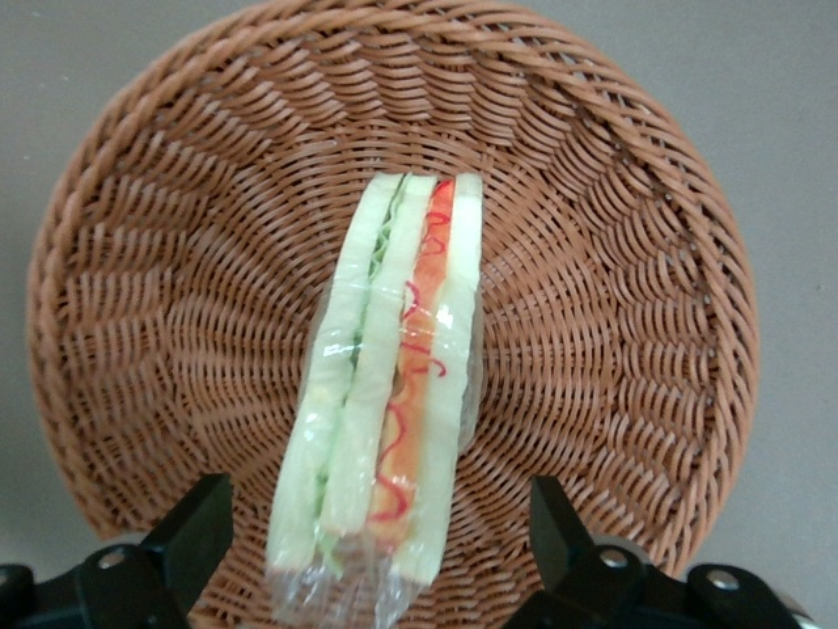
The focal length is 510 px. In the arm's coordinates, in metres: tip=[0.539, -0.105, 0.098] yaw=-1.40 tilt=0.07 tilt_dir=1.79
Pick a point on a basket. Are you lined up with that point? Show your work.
Basket: pixel (197, 223)
Where the gripper would land: (384, 484)
Error right in the picture ≈ -0.098 m
Error up in the picture ≈ 0.086 m
Picture right, in the arm's axes = (cos(yaw), sin(yaw)) = (cos(-1.40), sin(-1.40)) = (0.170, -0.985)
Picture up, in the arm's axes = (-sin(yaw), cos(yaw)) = (0.985, 0.170)
Move = error right × picture right + error up × picture up = -0.098 × (0.170, -0.985) + 0.086 × (0.985, 0.170) = (0.068, 0.111) m
New position = tip + move = (0.539, -0.105) + (0.068, 0.111) = (0.607, 0.006) m
Length of the move = √(0.068² + 0.111²) = 0.130 m
Lined up (within 0.02 m)? 0.130 ≥ 0.02, so no
